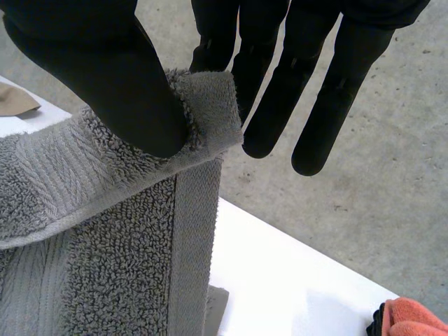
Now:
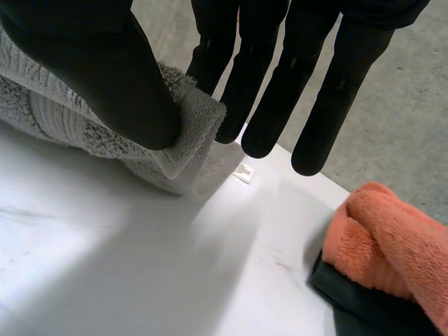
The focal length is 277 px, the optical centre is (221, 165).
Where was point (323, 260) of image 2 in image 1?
out of view
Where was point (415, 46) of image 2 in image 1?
[404, 140]
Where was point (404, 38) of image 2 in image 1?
[393, 133]
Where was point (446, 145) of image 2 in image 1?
out of view
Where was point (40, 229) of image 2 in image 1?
out of view
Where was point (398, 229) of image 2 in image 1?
out of view
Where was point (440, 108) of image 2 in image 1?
[439, 193]
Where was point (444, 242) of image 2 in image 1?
out of view
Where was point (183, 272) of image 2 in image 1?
out of view
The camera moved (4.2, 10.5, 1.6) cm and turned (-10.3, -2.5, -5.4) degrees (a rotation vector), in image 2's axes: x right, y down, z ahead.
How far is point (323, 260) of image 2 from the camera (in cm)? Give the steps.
Match in image 1: out of view, so can't triangulate
Depth ≈ 24.4 cm
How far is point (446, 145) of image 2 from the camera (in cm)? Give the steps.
Match in image 1: out of view, so can't triangulate
Depth ≈ 51.9 cm
